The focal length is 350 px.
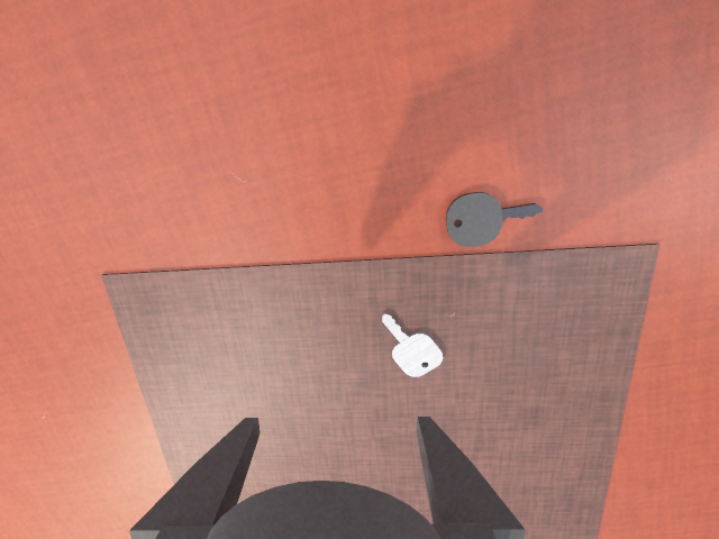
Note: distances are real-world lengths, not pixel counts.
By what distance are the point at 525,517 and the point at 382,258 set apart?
8.17 inches

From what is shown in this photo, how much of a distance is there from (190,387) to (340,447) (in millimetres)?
103

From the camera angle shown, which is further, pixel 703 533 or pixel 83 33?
pixel 703 533

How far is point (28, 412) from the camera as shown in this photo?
0.789 feet

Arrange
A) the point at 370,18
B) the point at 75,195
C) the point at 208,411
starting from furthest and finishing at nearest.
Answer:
the point at 208,411, the point at 75,195, the point at 370,18

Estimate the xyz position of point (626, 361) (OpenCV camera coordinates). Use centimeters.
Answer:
(14.7, 5.0, 19.5)

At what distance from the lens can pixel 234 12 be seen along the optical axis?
0.502 feet

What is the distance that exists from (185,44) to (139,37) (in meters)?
0.021

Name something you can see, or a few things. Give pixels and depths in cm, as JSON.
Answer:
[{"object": "key", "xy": [412, 349], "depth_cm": 19.8}]

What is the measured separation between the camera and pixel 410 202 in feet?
0.576

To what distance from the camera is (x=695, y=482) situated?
8.77 inches

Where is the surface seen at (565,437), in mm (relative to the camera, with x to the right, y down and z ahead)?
(125, 102, 216)

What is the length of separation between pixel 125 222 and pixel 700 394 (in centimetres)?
33.3

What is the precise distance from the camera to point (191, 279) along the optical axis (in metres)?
0.196

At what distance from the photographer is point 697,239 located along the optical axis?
0.172 m

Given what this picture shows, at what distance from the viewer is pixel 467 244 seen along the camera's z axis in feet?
0.580

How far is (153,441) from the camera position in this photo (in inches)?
9.53

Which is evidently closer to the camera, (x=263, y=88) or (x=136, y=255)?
(x=263, y=88)
